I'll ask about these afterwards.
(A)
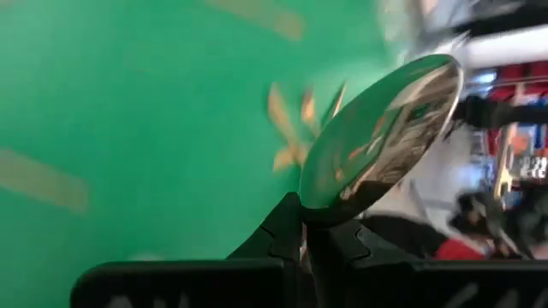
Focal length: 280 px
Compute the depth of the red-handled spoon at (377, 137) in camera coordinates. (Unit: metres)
0.078 metres from the camera.

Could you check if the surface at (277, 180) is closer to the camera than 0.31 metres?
no

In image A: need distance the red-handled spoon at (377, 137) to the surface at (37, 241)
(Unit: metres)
Estimated: 0.256 metres.

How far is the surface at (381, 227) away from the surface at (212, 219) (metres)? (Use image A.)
Best guess: 0.478 metres.

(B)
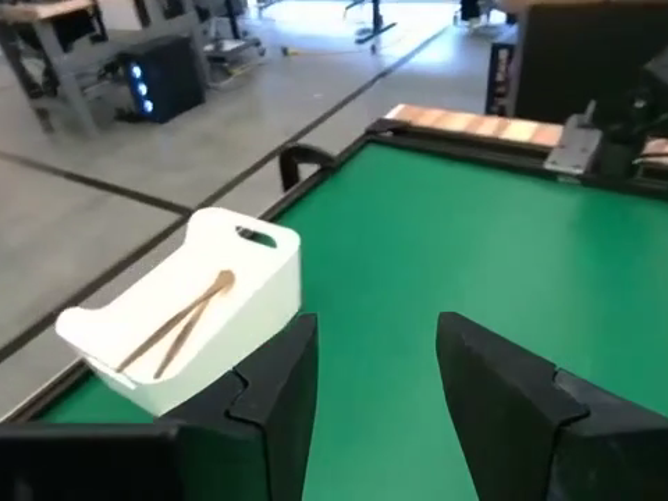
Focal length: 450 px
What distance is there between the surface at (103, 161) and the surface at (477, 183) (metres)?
About 2.923 metres apart.

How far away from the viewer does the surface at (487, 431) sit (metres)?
Roughly 0.078 metres from the viewpoint.

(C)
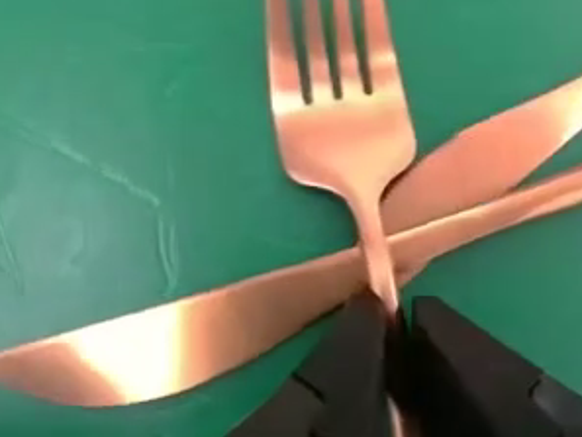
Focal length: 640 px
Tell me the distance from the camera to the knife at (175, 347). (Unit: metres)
Close to 0.094 metres.

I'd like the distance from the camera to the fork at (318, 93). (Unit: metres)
That's 0.098 metres.

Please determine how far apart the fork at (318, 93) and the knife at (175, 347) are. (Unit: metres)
About 0.044 metres apart.

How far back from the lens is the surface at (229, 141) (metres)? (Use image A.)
The surface at (229, 141) sits about 0.325 metres away.

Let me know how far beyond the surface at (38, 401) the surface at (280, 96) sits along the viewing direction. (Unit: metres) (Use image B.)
Something like 3.129 metres.

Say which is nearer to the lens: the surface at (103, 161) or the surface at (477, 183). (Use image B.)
The surface at (477, 183), by the look of it.

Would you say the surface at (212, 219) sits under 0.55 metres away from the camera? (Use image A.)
yes

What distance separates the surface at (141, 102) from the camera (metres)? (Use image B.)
The depth is 3.301 metres.

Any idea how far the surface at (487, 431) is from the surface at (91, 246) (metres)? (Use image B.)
They're about 2.412 metres apart.

